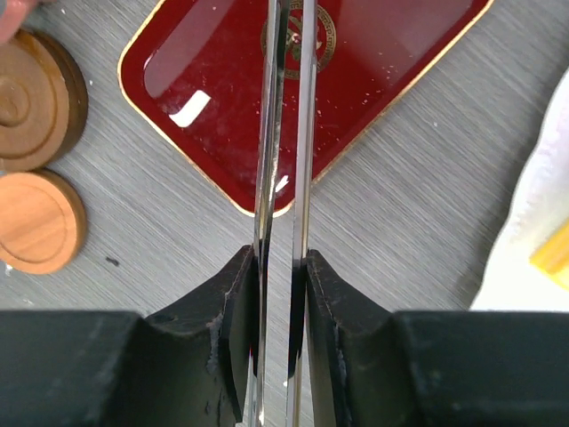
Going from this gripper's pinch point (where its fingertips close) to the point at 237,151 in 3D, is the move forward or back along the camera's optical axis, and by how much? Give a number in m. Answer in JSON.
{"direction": "forward", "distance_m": 0.125}

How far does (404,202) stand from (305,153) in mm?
176

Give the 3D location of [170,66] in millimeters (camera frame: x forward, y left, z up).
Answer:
(267, 89, 113)

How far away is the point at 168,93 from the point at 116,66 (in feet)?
0.154

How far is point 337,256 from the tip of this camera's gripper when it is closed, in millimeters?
145

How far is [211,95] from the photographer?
0.268 m

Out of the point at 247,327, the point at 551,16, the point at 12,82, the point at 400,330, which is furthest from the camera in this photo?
the point at 12,82

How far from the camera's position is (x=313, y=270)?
0.366ft

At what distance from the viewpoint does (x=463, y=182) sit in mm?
264

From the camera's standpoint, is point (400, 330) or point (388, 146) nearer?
point (400, 330)

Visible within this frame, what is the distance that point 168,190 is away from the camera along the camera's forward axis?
288mm

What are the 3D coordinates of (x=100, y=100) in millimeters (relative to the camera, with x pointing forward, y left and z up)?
(279, 149, 91)

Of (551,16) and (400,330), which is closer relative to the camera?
(400,330)

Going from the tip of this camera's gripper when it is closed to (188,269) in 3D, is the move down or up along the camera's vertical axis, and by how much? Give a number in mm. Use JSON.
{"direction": "down", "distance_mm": 31}

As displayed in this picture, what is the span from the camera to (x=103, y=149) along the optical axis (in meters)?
0.287

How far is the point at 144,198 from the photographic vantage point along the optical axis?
29.2 cm

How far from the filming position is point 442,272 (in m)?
0.280

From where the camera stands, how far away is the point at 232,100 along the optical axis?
0.267 m

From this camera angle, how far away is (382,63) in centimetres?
25.1

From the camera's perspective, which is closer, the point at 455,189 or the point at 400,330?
the point at 400,330

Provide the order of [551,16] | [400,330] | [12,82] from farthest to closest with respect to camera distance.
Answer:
[12,82]
[551,16]
[400,330]

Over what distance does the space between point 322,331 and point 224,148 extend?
223 millimetres

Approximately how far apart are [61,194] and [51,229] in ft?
0.110

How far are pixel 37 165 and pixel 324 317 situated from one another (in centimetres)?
29.1

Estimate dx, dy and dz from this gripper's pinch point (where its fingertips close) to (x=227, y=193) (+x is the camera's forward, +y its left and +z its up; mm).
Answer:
(122, 43, 33)

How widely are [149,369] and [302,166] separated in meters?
0.088

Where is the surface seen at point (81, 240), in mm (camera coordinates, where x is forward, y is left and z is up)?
(295, 175, -23)
